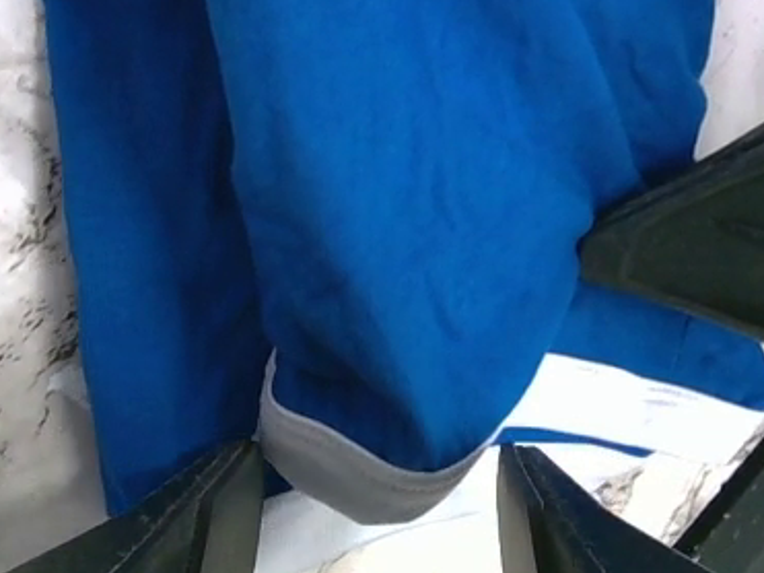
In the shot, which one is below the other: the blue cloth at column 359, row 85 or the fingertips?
the fingertips
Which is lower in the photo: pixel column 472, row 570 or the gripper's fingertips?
pixel column 472, row 570
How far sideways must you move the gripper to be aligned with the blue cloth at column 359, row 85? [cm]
0.3 centimeters to the left
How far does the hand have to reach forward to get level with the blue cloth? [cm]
4.3 centimeters
